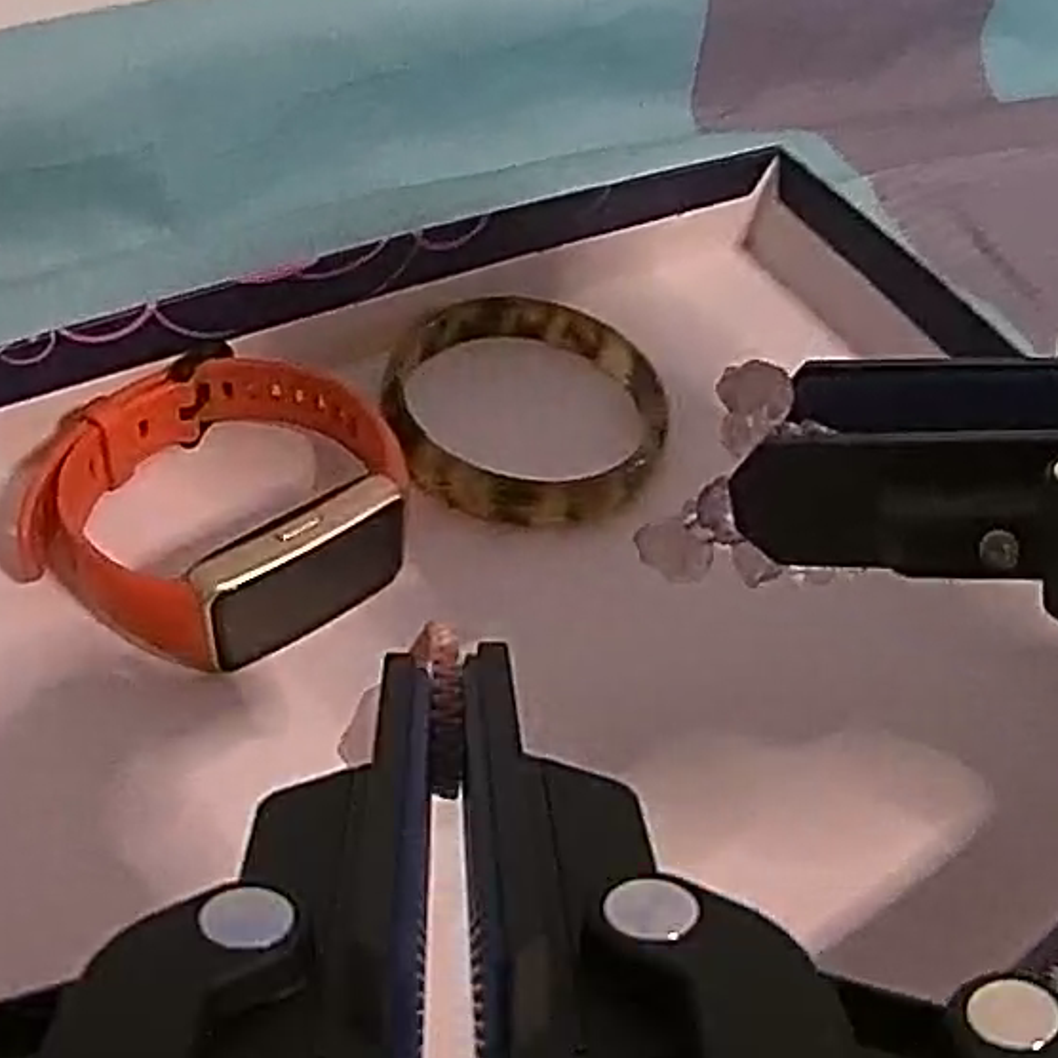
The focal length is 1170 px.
**Question:** Scanning sideways across the image, starting from which edge, right or left, would the orange watch turn up later?
**Answer:** Right.

**Question:** Dragging the orange watch to the left in the image: toward the centre or away from the centre?
**Answer:** Away from the centre.

